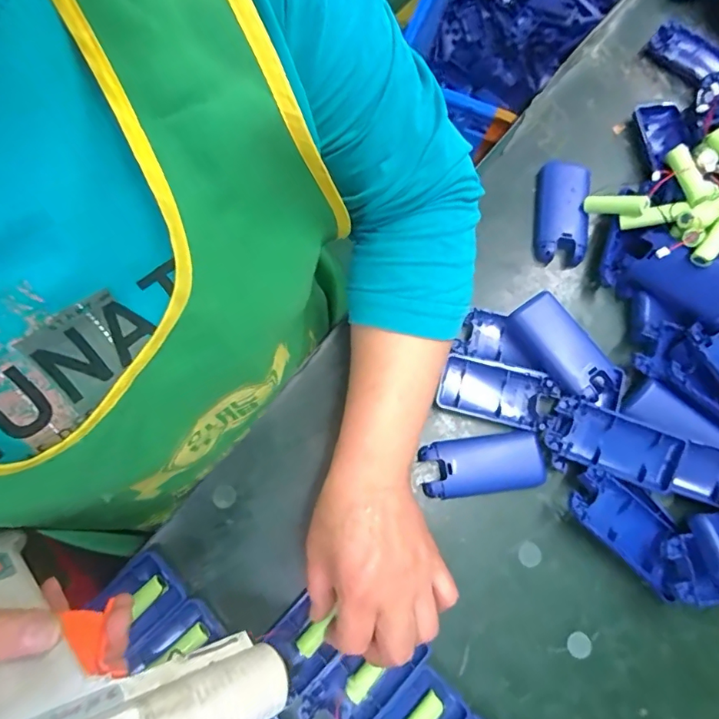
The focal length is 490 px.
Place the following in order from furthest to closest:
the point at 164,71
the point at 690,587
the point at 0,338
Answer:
the point at 690,587 → the point at 0,338 → the point at 164,71

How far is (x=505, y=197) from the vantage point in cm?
45.9

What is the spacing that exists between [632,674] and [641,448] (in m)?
0.161

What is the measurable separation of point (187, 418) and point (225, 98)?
171 millimetres

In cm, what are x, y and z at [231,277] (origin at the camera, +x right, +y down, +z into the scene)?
(-6.4, -4.1, 24.6)

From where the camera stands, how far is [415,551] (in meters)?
0.316

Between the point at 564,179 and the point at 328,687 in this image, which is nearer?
the point at 328,687

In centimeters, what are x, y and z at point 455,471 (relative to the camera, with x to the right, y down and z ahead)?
(7.3, 8.6, 37.4)

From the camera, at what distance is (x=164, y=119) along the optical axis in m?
0.189

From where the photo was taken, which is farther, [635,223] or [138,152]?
[635,223]

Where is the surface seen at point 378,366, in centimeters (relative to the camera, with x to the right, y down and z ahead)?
(1.3, 0.5, 33.4)

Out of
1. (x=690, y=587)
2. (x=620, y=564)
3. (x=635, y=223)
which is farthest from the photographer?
(x=635, y=223)

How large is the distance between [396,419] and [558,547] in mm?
172

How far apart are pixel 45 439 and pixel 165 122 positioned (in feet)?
0.504

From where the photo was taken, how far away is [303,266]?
282 millimetres

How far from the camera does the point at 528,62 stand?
1080 mm

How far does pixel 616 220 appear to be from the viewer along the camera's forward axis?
416 mm

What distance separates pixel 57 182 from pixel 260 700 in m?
0.287

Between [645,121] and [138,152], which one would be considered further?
[645,121]

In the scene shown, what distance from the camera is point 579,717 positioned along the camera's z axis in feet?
1.129

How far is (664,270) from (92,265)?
1.339ft

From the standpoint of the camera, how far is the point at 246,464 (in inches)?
15.14

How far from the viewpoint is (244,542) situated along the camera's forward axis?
0.370 meters
